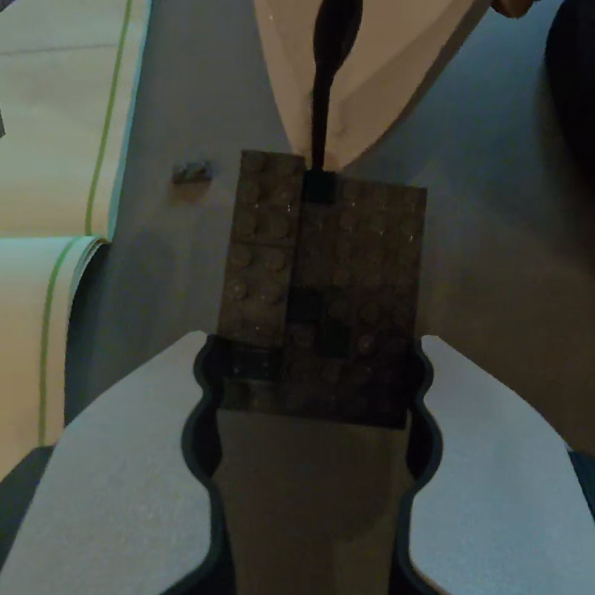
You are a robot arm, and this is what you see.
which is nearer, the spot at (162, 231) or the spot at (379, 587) the spot at (379, 587)
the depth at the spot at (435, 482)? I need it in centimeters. around 8.1 cm
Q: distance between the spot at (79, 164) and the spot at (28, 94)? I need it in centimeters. around 5.0 cm
